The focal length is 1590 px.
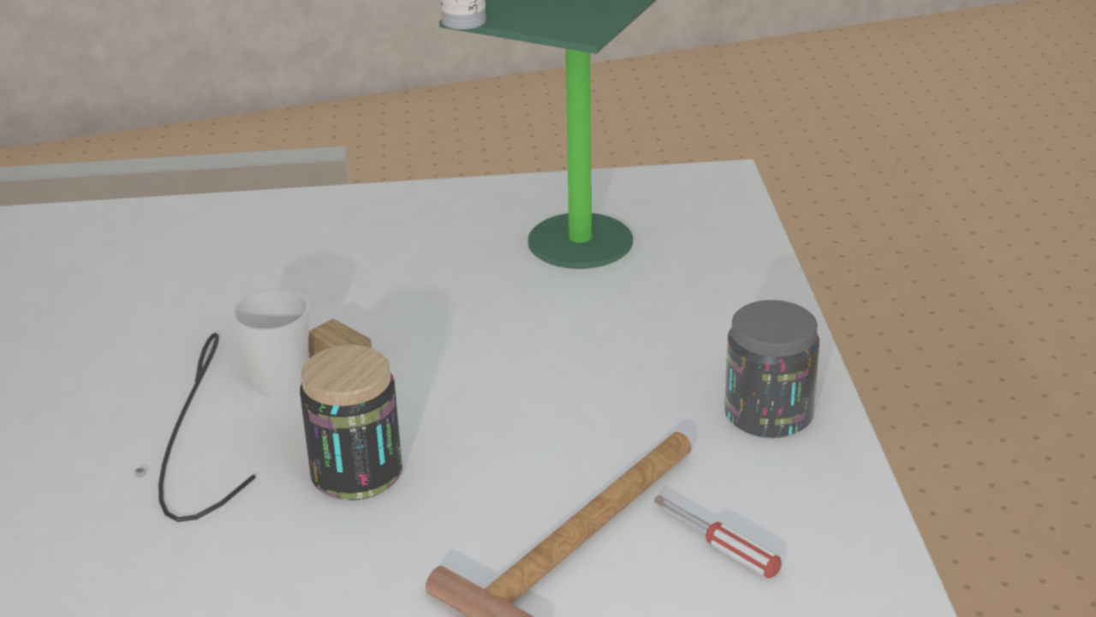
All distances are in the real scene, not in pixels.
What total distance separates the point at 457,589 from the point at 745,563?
0.249m

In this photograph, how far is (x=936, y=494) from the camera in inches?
99.26

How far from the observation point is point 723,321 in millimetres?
1704

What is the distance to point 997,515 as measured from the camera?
97.46 inches

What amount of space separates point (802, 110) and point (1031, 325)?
988 millimetres

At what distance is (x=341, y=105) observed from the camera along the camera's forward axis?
380.9 centimetres

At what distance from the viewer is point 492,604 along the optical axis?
4.271 feet

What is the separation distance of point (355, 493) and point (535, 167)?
212.4 cm

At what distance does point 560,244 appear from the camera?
183.6 cm

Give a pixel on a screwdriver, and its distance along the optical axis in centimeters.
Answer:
(729,541), 137.1 centimeters

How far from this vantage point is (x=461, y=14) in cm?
158.1

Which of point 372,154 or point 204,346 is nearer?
point 204,346

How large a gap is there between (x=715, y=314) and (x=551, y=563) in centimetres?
45.2

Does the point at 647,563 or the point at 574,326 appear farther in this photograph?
the point at 574,326

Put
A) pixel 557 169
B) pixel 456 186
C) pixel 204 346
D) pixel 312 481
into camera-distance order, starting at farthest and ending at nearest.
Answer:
1. pixel 557 169
2. pixel 456 186
3. pixel 204 346
4. pixel 312 481

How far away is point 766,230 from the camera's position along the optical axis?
1.868 meters

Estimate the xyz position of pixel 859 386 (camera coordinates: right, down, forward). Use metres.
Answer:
(0.545, 0.137, 2.776)

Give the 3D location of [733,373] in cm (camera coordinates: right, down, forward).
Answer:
(17.6, 6.2, 150.9)
